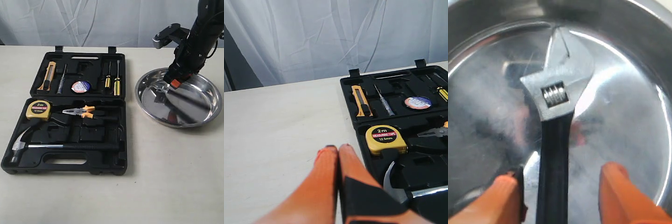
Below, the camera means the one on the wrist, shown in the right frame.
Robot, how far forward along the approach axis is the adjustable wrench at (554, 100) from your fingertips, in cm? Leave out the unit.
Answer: 6.7
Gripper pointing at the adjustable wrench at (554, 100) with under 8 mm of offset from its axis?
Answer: No
